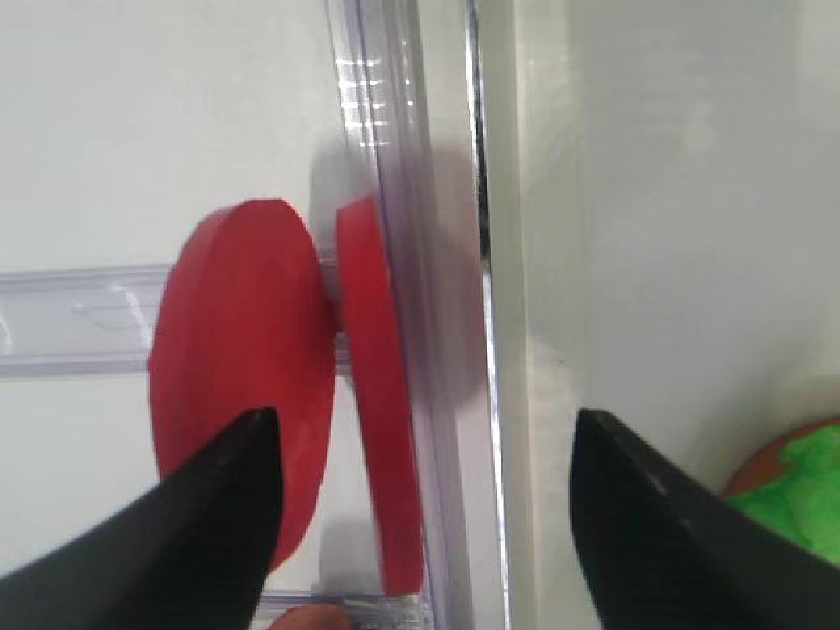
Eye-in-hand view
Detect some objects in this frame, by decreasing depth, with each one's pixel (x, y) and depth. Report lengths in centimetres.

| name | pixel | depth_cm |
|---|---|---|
| clear plastic drawer | [125, 124] | 17.7 |
| green and red object | [790, 486] | 16.6 |
| red plastic piece | [246, 322] | 12.6 |
| red plastic piece | [369, 313] | 11.1 |

